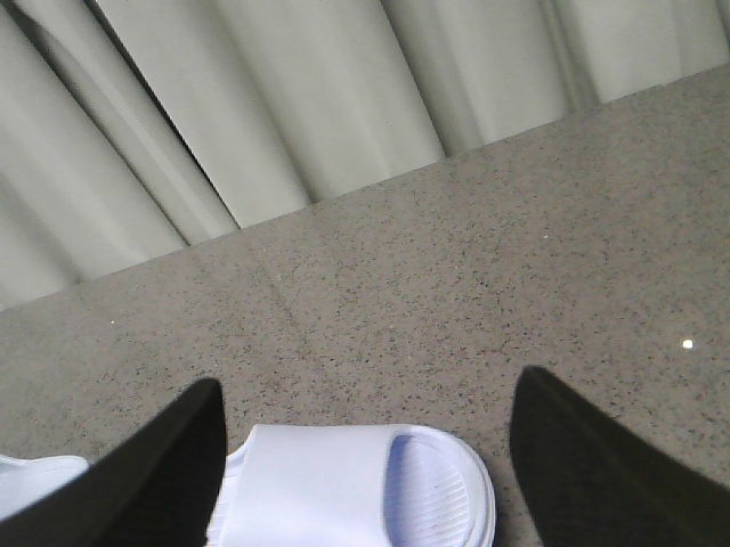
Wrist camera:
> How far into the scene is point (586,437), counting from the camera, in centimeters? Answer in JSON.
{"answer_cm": 8.5}
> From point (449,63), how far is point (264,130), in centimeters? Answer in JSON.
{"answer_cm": 21.3}
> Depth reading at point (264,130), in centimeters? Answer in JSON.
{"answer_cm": 62.1}
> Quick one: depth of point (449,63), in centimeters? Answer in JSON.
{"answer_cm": 57.6}
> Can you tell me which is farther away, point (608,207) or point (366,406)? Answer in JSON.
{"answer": "point (608,207)"}
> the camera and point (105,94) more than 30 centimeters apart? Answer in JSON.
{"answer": true}
